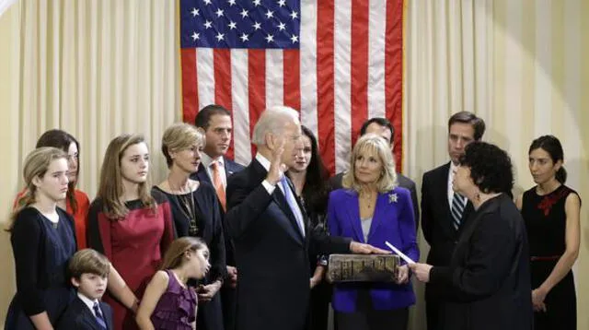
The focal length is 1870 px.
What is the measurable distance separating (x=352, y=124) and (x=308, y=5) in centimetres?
91

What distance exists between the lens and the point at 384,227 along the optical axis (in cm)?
1009

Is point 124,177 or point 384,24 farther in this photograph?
point 384,24

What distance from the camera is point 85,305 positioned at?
897 centimetres

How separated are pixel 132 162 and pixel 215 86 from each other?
3.53 meters

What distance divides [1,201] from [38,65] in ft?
3.84

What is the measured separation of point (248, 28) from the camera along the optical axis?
13.3 meters

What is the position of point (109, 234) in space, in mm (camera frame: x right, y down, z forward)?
(-947, 355, 9547)

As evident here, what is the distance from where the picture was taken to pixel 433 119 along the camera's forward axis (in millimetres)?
13539

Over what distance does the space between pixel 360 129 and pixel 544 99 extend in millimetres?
1439

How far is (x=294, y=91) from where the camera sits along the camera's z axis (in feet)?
44.0

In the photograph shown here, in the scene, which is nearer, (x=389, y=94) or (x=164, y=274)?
(x=164, y=274)

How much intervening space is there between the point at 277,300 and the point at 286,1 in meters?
4.74

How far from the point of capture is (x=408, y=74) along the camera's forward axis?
13594mm

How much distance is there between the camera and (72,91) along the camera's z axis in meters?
12.9

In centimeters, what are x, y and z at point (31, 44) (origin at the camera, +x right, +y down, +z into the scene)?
(-178, -81, 1266)

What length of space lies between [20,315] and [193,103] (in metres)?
4.47

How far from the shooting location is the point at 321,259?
11.5 metres

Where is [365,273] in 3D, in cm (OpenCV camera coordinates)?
(36, 55, 953)

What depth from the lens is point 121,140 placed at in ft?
32.5

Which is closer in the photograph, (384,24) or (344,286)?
(344,286)
